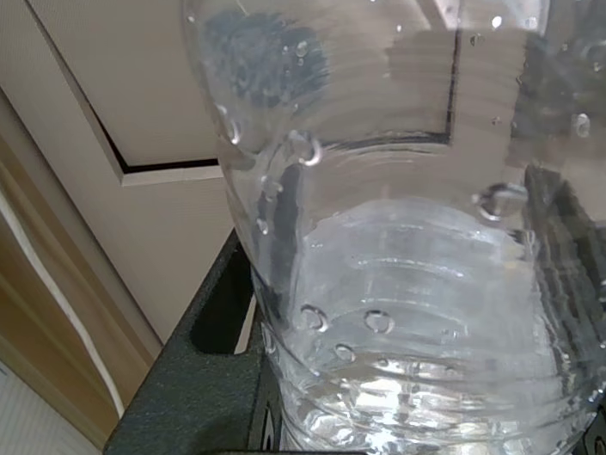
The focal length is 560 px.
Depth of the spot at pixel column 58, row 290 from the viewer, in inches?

21.8 inches, roughly.

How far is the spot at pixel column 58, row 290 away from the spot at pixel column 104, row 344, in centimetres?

It comes to 12.6 centimetres.

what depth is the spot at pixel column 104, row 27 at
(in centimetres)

42.4 centimetres from the camera.

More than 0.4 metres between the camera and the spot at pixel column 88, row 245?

Yes

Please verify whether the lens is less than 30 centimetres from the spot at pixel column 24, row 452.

No

